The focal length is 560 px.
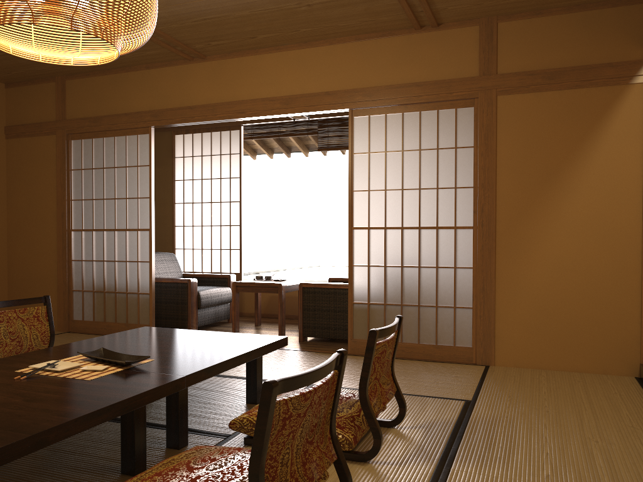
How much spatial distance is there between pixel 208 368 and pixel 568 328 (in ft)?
8.57

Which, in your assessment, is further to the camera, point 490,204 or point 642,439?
point 490,204

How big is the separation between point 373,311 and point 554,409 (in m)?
3.93

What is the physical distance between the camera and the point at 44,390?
6.67 ft

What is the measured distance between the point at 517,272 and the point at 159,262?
12.1 feet

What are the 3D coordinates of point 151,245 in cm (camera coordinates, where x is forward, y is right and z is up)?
(510, -156, 6)

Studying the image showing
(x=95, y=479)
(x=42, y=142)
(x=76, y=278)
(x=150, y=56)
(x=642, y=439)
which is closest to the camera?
(x=95, y=479)

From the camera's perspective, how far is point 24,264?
5.65m

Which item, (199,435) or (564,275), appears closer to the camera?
(199,435)

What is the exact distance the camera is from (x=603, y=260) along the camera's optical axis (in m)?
3.75

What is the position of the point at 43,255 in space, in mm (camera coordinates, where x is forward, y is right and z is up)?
(5557, -2774, -36)

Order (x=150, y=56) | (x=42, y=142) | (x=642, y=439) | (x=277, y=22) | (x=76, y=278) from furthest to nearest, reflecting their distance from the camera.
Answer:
(x=76, y=278) > (x=42, y=142) > (x=150, y=56) > (x=277, y=22) > (x=642, y=439)

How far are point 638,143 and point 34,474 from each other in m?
3.86

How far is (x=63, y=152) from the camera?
5427 millimetres

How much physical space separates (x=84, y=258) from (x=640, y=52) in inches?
293

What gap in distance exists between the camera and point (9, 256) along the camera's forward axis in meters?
5.73

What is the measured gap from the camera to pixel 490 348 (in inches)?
158

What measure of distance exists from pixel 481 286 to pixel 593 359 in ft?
2.86

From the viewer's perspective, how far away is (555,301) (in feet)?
12.7

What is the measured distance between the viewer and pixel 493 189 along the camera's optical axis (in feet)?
13.1

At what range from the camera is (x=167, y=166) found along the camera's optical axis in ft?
23.1

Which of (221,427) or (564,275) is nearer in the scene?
(221,427)

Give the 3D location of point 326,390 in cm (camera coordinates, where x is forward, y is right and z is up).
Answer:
(171, 2, -43)
